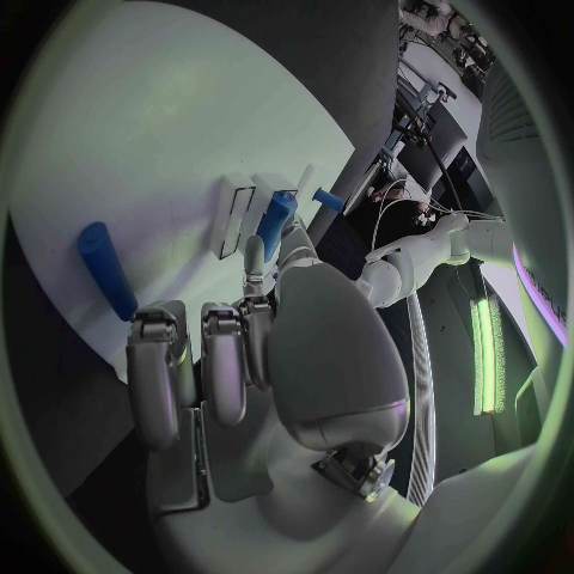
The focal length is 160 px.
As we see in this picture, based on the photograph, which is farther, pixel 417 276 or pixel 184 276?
pixel 417 276

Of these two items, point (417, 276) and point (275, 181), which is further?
point (417, 276)

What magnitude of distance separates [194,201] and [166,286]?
0.059 m

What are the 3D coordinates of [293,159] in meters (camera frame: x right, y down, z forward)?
(0.010, -0.097, 0.135)

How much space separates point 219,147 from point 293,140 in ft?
0.237

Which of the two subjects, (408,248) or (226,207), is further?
(408,248)

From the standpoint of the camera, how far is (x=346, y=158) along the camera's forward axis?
0.242 metres

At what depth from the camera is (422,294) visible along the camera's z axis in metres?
2.226

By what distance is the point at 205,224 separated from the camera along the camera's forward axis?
0.103 meters

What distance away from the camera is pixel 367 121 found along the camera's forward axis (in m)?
0.210

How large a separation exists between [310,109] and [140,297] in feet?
0.568

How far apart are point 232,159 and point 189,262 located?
70 millimetres

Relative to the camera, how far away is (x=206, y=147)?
0.066 meters

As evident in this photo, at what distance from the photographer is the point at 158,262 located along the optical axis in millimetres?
86

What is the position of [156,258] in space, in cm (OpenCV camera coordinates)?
(-8.0, -1.4, 8.2)

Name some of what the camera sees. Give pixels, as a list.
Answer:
- cylinder (108, 270)

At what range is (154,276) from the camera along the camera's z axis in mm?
89

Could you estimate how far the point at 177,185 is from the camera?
0.067m
